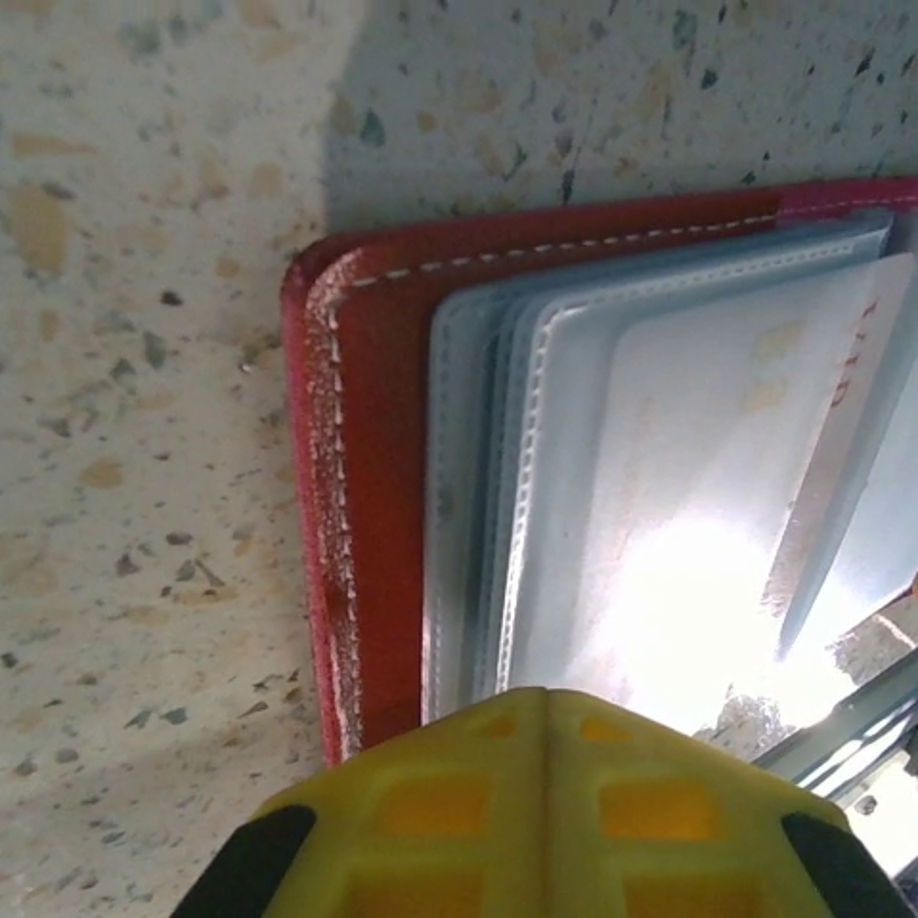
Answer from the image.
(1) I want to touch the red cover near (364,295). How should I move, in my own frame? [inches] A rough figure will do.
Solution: 1 in left, 2 in up, 0 in back
